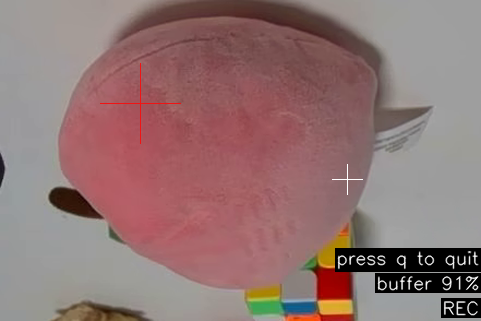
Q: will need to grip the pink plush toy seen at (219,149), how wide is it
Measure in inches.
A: About 4.5 inches across.
